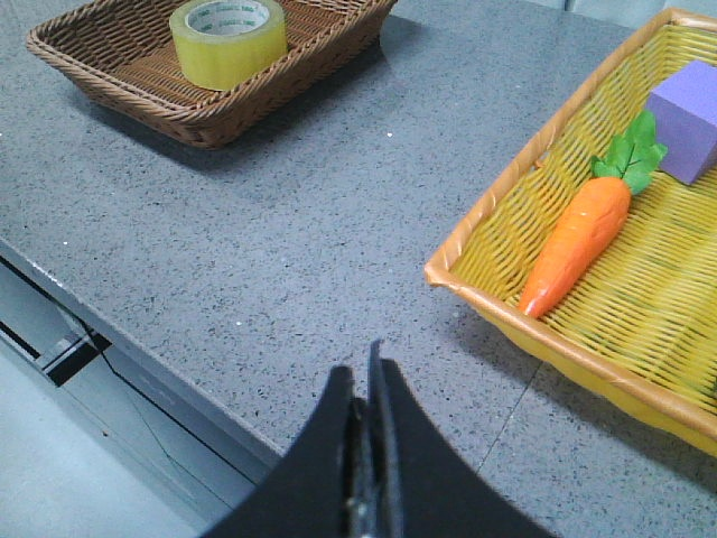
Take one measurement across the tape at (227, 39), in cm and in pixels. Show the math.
True size ~ 10.4 cm
Edge pixels: (175, 45), (286, 45)
Size in pixels = 286 - 175 = 111 px
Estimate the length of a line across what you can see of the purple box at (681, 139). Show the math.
True size ~ 8.5 cm
Edge pixels: (681, 70), (681, 181)
Size in pixels = 181 - 70 = 111 px
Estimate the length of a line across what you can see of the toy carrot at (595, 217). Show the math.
True size ~ 3.7 cm
Edge pixels: (571, 202), (618, 231)
Size in pixels = sqrt((618 - 571)**2 + (231 - 202)**2) = 55 px
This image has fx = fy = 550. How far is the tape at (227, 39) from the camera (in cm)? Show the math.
Depth = focal length * true size / size in pixels = 550 * 10.4 / 111 = 51.5 cm
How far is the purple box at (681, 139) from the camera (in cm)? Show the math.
Depth = focal length * true size / size in pixels = 550 * 8.5 / 111 = 42.1 cm
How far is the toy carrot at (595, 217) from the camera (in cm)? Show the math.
Depth = focal length * true size / size in pixels = 550 * 3.7 / 55 = 37.0 cm
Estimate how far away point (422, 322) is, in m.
0.369
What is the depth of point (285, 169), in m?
0.481
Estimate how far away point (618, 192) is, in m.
0.386
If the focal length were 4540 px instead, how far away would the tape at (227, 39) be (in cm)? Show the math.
Depth = focal length * true size / size in pixels = 4540 * 10.4 / 111 = 425.4 cm
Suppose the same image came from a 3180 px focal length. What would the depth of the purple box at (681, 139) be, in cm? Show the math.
Depth = focal length * true size / size in pixels = 3180 * 8.5 / 111 = 243.5 cm
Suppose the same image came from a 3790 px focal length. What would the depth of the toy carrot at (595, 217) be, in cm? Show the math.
Depth = focal length * true size / size in pixels = 3790 * 3.7 / 55 = 255.0 cm
